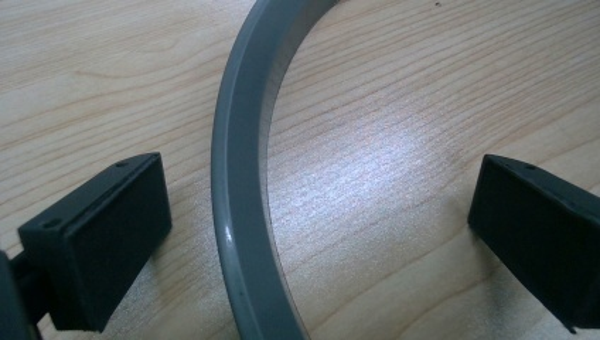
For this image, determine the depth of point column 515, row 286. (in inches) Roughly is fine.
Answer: 4
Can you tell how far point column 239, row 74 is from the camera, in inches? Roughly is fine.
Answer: 3
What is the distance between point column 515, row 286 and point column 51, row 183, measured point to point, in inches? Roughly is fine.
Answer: 6
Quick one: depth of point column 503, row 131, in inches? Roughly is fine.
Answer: 4
